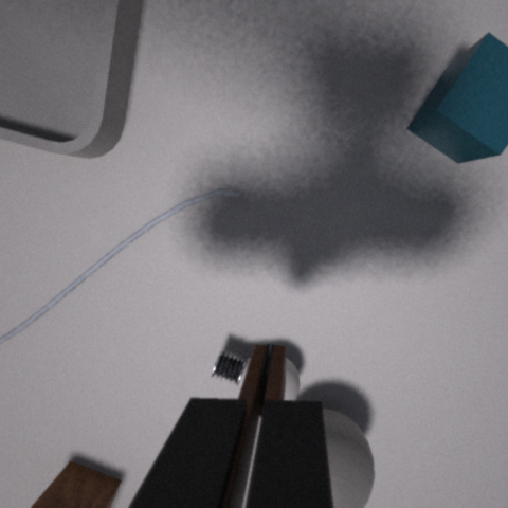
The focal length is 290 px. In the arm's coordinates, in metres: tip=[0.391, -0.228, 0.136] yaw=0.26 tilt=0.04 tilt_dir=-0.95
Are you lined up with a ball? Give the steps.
Ball: at (348, 460)
Spot straight below the gripper: (279, 302)
Offset right in the picture ≈ 0.038 m
Offset up in the picture ≈ -0.070 m
Picture right, in the arm's axes = (cos(yaw), sin(yaw)) = (cos(0.26), sin(0.26)) = (0.966, 0.257)
Picture up, in the arm's axes = (-sin(yaw), cos(yaw)) = (-0.257, 0.966)
Move = offset right × picture right + offset up × picture up = 0.038 × (0.966, 0.257) + (-0.070) × (-0.257, 0.966) = (0.055, -0.058) m
Target = tip + move = (0.391, -0.228) + (0.055, -0.058) = (0.446, -0.286) m
Length of the move = √(0.055² + (-0.058)²) = 0.080 m
Lined up (within 0.02 m)? 0.080 ≥ 0.02, so no
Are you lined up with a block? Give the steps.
Block: at (479, 102)
Spot straight below the gripper: (279, 302)
Offset right in the picture ≈ 0.090 m
Offset up in the picture ≈ 0.108 m
Picture right, in the arm's axes = (cos(yaw), sin(yaw)) = (cos(0.26), sin(0.26)) = (0.966, 0.257)
Picture up, in the arm's axes = (-sin(yaw), cos(yaw)) = (-0.257, 0.966)
Move = offset right × picture right + offset up × picture up = 0.090 × (0.966, 0.257) + 0.108 × (-0.257, 0.966) = (0.059, 0.127) m
Target = tip + move = (0.391, -0.228) + (0.059, 0.127) = (0.450, -0.101) m
Length of the move = √(0.059² + 0.127²) = 0.140 m
Lined up (within 0.02 m)? 0.140 ≥ 0.02, so no
